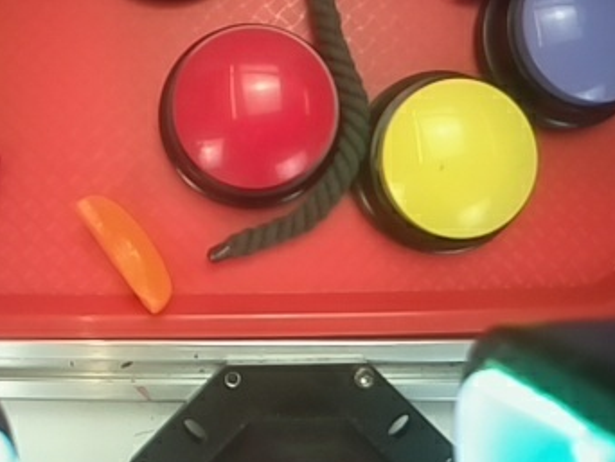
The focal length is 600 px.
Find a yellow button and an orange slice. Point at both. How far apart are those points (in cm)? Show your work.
Yellow button: pixel (452, 157), depth: about 26.0 cm
Orange slice: pixel (128, 250), depth: about 26.3 cm
Difference across the image: about 14.9 cm
Depth difference = 26.3 - 26.0 = 0.3 cm
Total distance = sqrt(difference across the image^2 + depth difference^2) = sqrt(14.9^2 + 0.3^2) = 14.9 cm
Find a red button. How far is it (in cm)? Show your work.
Pixel: (250, 108)
Edges: (196, 188), (301, 39)
Span in pixels = sqrt((301 - 196)^2 + (188 - 39)^2) = 182 px
Physical span: about 8.2 cm
Distance = focal length * physical span / span in pixels = 600 * 8.2 / 182 = 27.0 cm
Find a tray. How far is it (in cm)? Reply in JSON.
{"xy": [277, 301], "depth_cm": 28.6}
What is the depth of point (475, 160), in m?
0.260
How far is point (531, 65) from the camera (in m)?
0.270
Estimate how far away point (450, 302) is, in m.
0.285
